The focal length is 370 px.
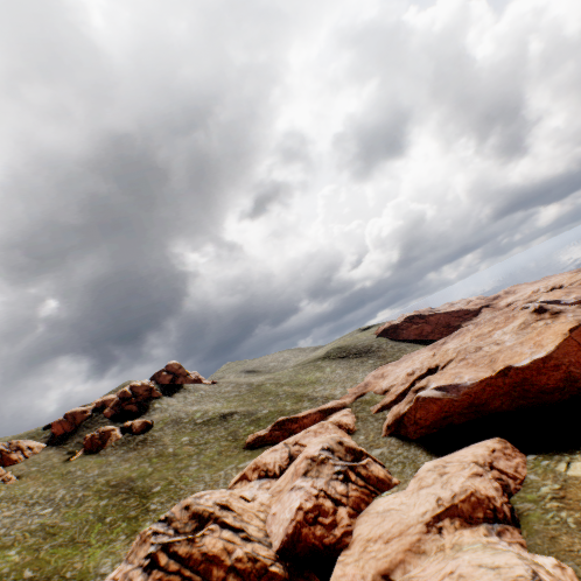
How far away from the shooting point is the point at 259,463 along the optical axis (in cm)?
4525

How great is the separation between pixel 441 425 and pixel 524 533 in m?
19.4

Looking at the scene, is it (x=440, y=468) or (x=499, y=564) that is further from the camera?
(x=440, y=468)

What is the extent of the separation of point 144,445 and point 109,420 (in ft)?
50.9

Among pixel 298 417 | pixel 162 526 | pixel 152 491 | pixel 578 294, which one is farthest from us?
pixel 578 294

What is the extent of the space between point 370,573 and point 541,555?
12.3 m

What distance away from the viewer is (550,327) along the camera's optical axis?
47.9 meters

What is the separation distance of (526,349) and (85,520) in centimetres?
6007

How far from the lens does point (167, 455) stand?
59369mm

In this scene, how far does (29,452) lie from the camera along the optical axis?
70.3 meters

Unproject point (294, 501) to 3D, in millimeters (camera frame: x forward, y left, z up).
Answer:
(33004, -429, -19724)

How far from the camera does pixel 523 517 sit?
28.4 metres

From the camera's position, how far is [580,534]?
25406 mm

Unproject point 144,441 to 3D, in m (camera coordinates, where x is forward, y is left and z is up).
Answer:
(65.58, 25.82, -27.35)

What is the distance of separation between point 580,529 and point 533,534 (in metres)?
3.42

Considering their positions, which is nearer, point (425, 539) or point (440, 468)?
point (425, 539)

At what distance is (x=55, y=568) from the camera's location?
37.4m

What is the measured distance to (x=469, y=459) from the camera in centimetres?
3446

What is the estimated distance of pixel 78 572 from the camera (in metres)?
36.3

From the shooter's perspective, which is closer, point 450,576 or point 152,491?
point 450,576

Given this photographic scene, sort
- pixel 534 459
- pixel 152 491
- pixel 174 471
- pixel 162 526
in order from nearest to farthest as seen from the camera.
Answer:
pixel 162 526 < pixel 534 459 < pixel 152 491 < pixel 174 471

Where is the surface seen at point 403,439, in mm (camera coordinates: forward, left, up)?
(46773, -14857, -19859)

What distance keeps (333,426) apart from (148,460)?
30642 millimetres
